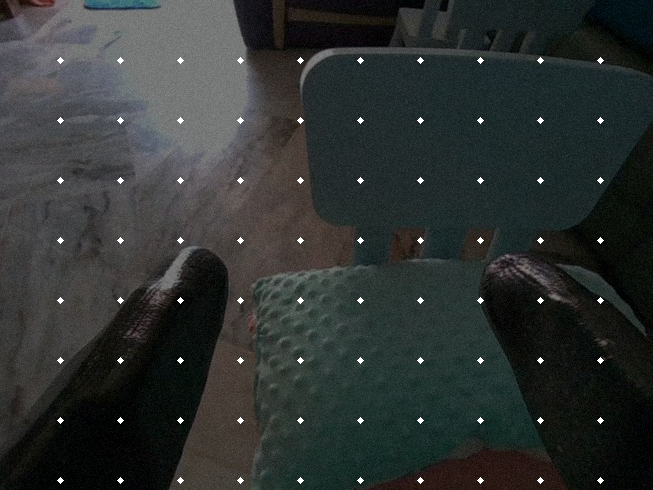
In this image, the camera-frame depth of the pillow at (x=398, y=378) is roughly 14.1 inches.
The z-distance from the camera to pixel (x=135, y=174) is 48.4 inches.
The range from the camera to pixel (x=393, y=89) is 15.9 inches.
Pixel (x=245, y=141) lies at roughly 54.6 inches from the camera.
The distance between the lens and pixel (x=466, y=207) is 19.3 inches.
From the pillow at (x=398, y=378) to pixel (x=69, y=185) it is 46.4 inches.
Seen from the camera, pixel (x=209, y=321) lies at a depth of 3.5 inches.
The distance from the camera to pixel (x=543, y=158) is 18.2 inches.
